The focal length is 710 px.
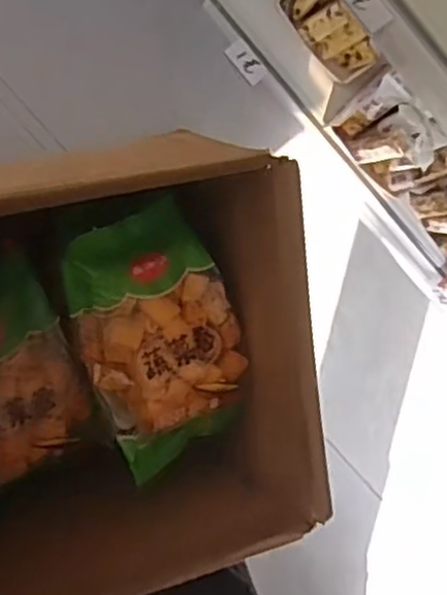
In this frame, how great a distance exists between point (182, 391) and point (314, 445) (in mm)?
87

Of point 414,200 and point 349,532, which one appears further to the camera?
point 349,532

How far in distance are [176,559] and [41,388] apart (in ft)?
0.464

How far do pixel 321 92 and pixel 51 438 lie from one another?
0.774m

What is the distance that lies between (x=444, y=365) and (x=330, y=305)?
0.246 metres

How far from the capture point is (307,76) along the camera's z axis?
109.1 centimetres

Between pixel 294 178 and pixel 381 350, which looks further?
pixel 381 350

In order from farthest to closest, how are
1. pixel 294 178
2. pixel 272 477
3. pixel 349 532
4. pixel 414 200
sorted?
pixel 349 532
pixel 414 200
pixel 272 477
pixel 294 178

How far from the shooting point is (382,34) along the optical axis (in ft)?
2.045

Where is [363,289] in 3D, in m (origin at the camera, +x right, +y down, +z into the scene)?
(0.259, -0.017, 1.323)

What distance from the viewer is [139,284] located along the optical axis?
437 millimetres

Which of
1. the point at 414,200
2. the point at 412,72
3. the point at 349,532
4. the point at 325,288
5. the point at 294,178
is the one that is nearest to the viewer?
the point at 294,178

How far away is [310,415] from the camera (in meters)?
0.444

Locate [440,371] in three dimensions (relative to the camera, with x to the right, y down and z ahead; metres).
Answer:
(0.408, 0.137, 1.374)

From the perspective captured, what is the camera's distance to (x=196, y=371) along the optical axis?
1.490 feet

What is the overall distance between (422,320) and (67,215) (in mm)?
972

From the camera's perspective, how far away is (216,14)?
3.490 feet

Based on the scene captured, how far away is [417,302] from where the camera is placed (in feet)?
4.384

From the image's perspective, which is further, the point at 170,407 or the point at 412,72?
the point at 412,72

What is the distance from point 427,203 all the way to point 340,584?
84.5cm

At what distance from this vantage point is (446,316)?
1.348m

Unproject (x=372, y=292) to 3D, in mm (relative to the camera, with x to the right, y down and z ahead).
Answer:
(275, -11, 1326)

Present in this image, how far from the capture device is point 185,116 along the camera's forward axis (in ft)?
3.777
